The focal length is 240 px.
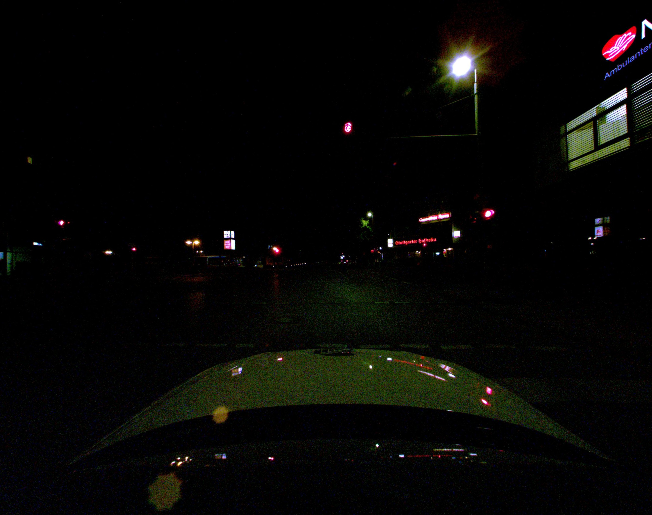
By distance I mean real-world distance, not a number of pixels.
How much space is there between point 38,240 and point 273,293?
1381 inches

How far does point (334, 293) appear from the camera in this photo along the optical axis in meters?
10.4

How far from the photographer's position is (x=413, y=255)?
40.2 m

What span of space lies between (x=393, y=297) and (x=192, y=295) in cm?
879

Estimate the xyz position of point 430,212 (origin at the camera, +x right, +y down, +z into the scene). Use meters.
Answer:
(14.52, -6.26, 35.47)

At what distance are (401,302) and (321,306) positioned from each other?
2.80 meters

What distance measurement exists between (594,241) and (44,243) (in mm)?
45173

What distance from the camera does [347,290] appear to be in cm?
1150

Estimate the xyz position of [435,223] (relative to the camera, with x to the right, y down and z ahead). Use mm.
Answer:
(16451, -4946, 38166)

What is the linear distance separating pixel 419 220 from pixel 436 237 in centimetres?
350

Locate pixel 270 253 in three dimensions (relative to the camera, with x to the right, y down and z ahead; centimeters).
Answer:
(-1062, -44, 4323)

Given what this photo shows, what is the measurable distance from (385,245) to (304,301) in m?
43.4

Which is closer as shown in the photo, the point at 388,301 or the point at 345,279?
the point at 388,301

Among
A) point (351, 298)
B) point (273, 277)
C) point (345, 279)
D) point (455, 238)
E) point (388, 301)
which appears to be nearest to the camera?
point (388, 301)

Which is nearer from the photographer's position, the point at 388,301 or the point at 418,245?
the point at 388,301

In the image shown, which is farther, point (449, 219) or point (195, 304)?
point (449, 219)

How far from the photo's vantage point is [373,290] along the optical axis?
11.6 meters

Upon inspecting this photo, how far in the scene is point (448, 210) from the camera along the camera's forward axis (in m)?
33.4

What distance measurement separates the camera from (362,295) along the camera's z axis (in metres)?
9.67

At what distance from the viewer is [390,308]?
737cm

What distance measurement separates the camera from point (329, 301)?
27.7ft

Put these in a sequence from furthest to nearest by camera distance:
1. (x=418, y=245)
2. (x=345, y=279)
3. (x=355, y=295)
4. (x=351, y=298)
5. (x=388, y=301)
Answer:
(x=418, y=245) > (x=345, y=279) > (x=355, y=295) > (x=351, y=298) > (x=388, y=301)

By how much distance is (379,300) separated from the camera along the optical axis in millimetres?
8717
